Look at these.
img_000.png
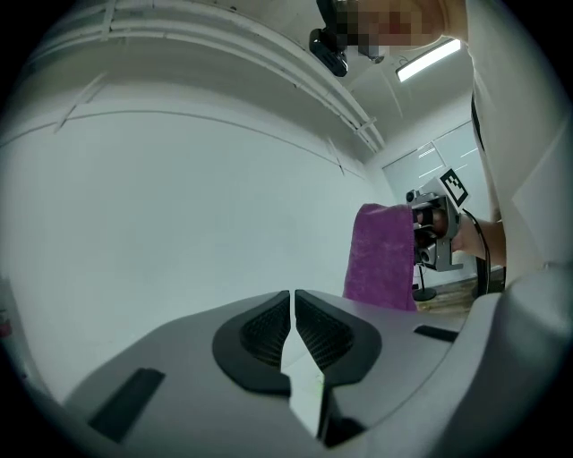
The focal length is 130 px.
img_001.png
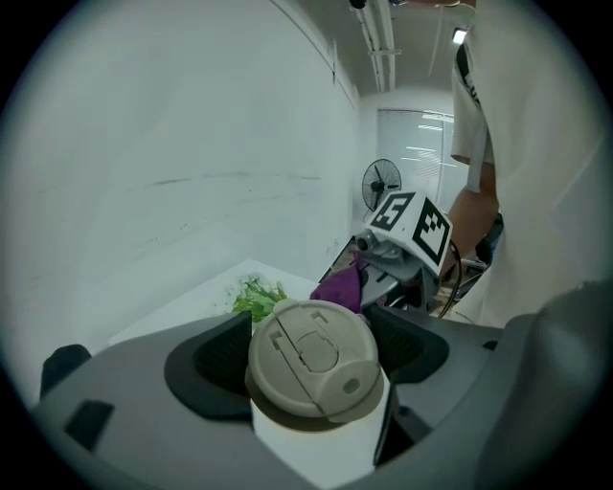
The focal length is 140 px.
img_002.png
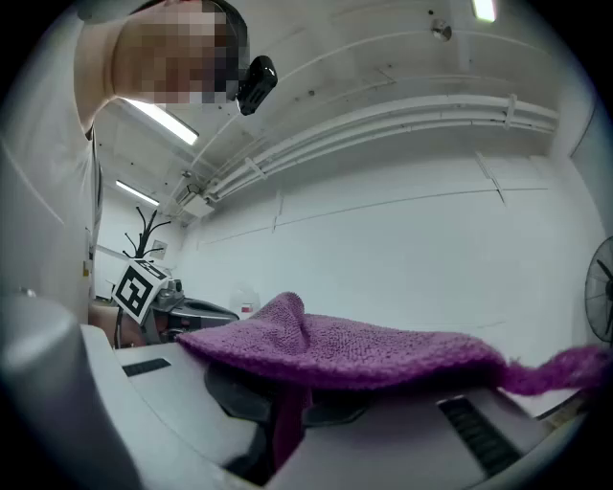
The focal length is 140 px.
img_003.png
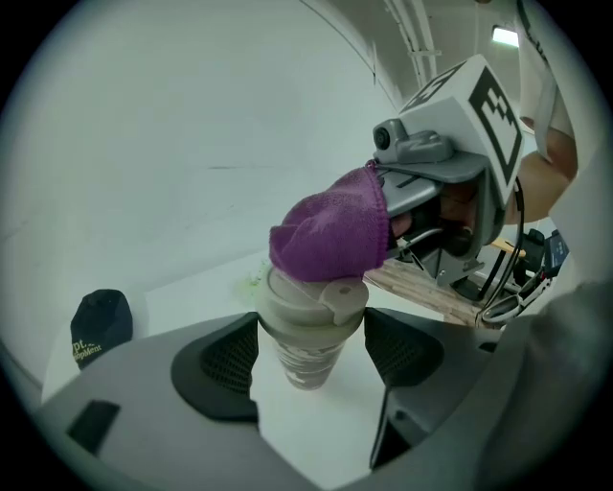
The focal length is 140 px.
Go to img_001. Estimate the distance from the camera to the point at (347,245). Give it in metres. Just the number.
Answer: 2.299
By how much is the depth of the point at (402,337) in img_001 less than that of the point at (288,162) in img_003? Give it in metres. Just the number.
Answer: 0.483
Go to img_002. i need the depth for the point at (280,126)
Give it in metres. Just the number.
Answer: 1.673
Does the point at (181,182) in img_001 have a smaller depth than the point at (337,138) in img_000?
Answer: yes
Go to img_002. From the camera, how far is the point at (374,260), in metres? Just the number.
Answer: 1.109
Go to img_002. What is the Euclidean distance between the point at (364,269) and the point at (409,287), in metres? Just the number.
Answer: 0.372
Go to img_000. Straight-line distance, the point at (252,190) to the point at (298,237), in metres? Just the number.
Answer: 0.360
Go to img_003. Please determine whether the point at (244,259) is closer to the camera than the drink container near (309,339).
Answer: no
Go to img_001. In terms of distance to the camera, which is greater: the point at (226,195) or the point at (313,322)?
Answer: point at (226,195)
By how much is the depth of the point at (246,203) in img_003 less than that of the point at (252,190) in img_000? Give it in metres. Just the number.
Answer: 0.202
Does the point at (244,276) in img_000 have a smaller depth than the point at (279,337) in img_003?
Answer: no
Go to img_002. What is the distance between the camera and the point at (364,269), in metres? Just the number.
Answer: 1.128
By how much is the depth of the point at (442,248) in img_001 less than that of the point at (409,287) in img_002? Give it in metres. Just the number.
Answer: 0.798
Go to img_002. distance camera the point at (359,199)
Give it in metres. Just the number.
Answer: 1.364
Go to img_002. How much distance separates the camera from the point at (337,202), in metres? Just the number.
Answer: 1.483
